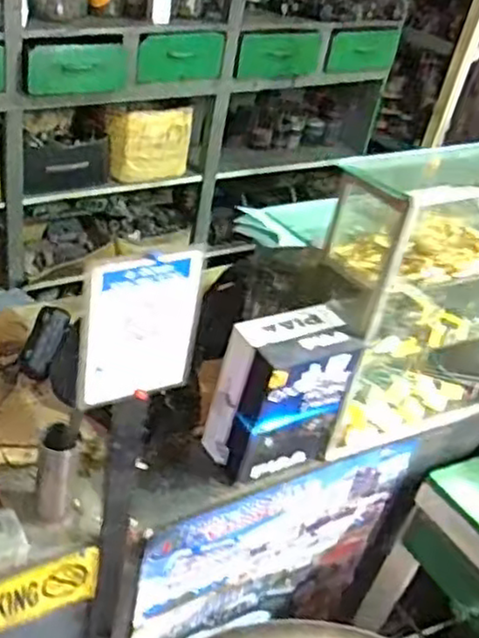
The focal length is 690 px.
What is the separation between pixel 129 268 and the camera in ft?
1.907

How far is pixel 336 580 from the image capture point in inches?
50.98

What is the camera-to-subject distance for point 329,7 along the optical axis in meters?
2.249

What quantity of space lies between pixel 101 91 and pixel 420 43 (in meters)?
1.208

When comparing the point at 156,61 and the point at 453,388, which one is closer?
the point at 453,388

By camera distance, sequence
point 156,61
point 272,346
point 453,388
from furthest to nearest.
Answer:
point 156,61 > point 453,388 > point 272,346

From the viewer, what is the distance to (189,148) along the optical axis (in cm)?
214.8

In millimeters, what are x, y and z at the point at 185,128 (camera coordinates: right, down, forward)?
(-176, -578, 2098)

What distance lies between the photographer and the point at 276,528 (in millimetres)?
1068

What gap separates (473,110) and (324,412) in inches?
37.75

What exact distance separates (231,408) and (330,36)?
5.426 feet

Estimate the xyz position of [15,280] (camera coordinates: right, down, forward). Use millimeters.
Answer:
(-681, -117, 1995)

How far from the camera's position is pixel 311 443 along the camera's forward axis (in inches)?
38.51

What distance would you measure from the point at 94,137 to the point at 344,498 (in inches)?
51.97

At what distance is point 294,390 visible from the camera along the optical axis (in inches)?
33.96

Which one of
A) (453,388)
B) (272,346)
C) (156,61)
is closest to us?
(272,346)

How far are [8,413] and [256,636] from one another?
1.769 ft

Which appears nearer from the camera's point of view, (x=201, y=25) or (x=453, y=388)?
(x=453, y=388)

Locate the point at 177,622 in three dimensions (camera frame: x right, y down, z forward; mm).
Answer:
(-101, 466, 1057)

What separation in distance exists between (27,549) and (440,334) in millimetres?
608

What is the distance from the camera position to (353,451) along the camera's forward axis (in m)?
1.041

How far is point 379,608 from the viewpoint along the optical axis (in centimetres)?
132.1
